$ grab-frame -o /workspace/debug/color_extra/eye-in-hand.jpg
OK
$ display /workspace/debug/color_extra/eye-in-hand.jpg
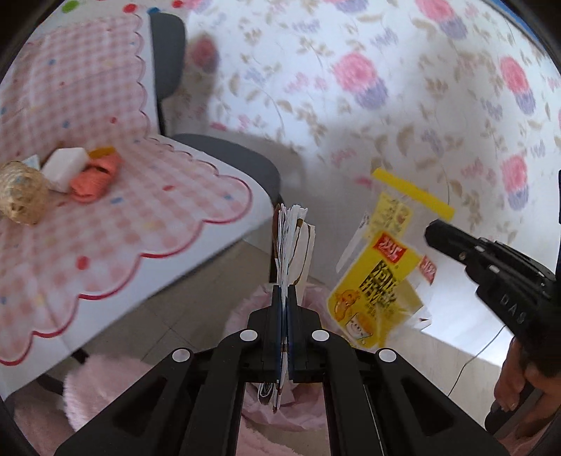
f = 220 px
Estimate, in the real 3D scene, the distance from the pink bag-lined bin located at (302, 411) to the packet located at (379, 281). 28.8 cm
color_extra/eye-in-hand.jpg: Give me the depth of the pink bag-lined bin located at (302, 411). 29.4 cm
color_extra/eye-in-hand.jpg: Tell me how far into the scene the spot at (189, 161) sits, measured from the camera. 31.1 cm
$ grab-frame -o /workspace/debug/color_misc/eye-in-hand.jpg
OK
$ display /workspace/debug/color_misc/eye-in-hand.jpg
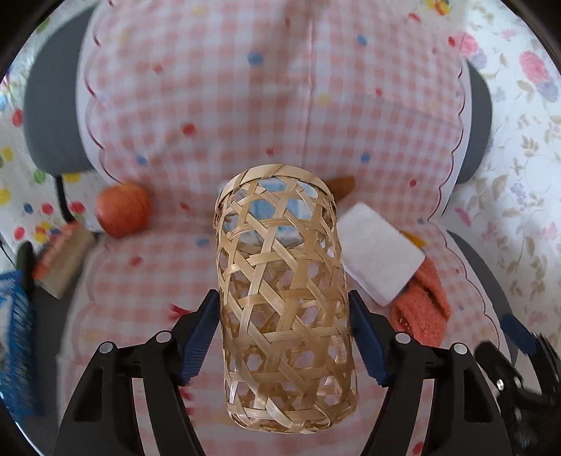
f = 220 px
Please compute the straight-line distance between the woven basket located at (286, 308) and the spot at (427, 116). 32.6 cm
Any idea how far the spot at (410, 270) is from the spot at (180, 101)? 29.2 cm
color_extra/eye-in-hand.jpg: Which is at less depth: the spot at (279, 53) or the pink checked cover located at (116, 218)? The pink checked cover located at (116, 218)
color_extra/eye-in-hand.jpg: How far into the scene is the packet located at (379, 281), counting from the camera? 19.0 cm
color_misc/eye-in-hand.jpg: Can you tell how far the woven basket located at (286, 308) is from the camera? 8.4 cm
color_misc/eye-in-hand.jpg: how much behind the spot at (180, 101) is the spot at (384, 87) 2.7 cm
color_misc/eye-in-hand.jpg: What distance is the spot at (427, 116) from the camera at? 22.6 cm
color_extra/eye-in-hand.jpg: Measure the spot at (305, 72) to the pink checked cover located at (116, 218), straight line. 52.7 cm
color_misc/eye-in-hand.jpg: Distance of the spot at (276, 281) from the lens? 9.2 cm
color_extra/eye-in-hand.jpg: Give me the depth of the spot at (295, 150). 56.9 cm
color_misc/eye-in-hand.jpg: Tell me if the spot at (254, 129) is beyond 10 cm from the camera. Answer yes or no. Yes
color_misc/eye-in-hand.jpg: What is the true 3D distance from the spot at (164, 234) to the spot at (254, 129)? 16.6 cm
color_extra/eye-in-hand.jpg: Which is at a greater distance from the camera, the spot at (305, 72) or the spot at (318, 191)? The spot at (318, 191)
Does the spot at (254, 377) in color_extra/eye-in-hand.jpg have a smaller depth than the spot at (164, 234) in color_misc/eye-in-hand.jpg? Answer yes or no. Yes
